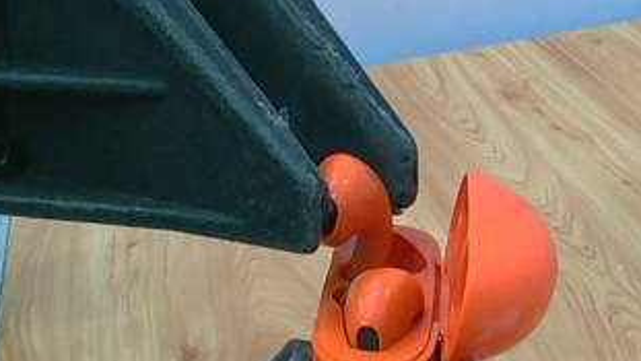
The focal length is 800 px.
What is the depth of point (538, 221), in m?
0.133
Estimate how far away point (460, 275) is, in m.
0.125
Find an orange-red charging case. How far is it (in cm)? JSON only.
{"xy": [487, 293], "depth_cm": 11.9}
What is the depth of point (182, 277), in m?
0.538
